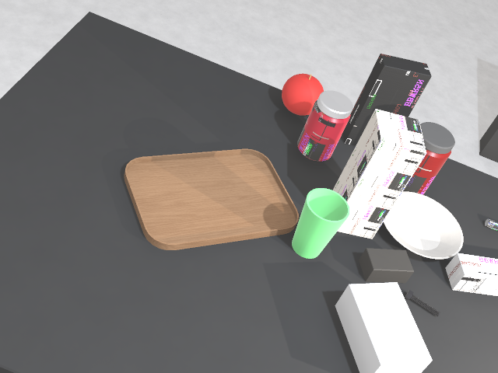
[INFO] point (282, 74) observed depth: 2699 mm
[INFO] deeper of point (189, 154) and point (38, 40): point (38, 40)
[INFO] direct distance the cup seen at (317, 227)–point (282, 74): 1835 mm
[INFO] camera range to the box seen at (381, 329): 870 mm
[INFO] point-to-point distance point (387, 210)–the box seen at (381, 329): 212 mm
